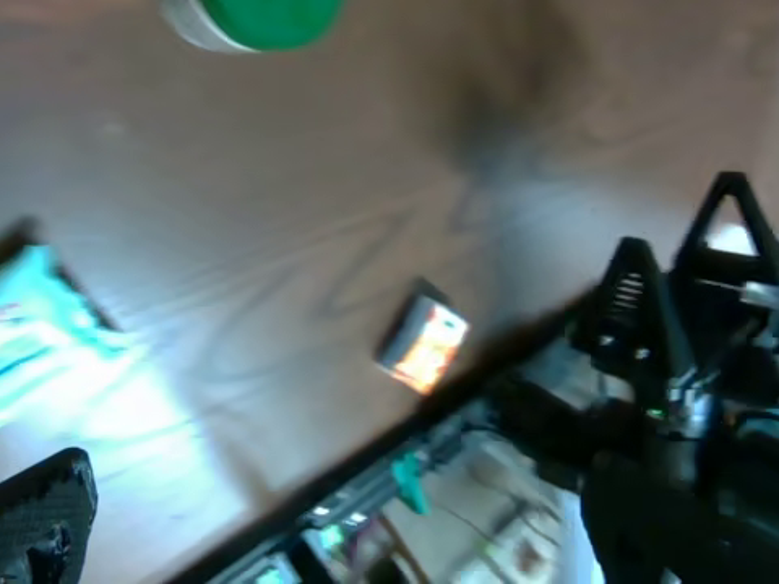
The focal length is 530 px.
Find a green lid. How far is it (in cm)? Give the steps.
Pixel: (271, 25)
Endpoints: (218, 25), (330, 25)
Apparent size = 330 - 218 = 112 px
True size: about 5.0 cm
Depth = focal length * true size / apparent size = 530 * 5.0 / 112 = 23.7 cm
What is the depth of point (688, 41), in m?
0.53
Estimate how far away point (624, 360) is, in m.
0.30
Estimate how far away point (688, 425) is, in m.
0.33
